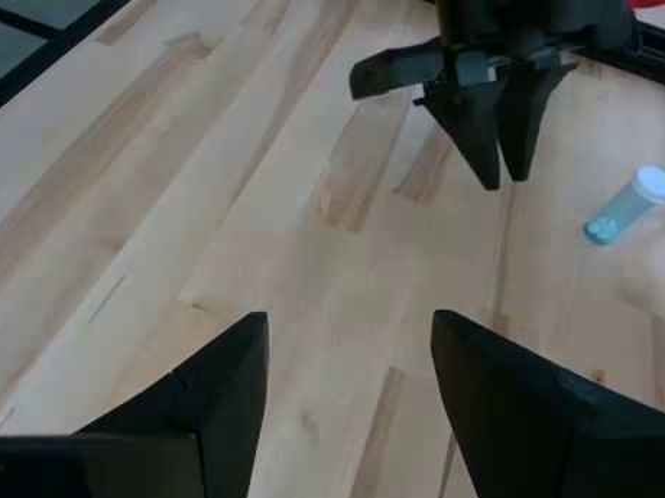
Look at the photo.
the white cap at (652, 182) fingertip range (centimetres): 30
